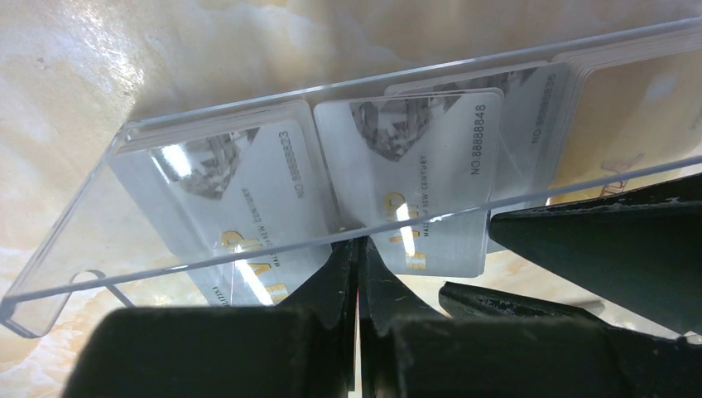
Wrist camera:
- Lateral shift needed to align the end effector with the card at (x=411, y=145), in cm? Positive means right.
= 1.7
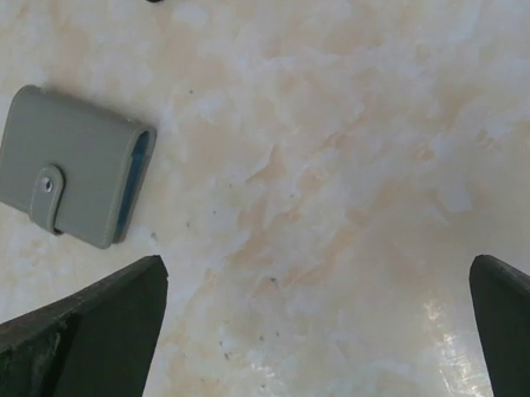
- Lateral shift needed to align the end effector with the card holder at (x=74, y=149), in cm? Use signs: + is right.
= -15.1
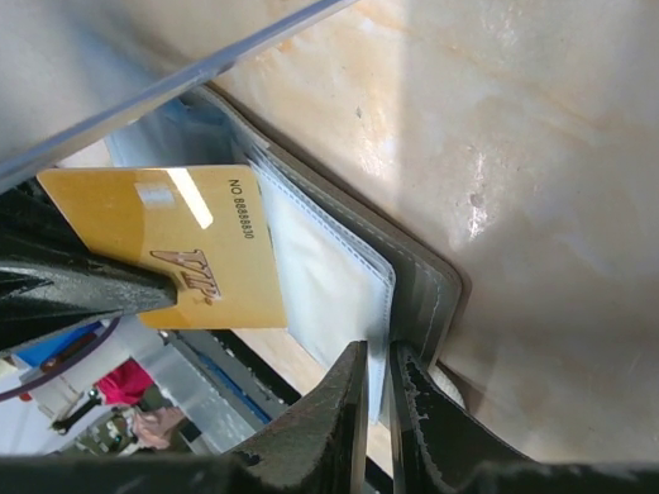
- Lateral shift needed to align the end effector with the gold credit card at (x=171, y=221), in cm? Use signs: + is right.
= -5.9
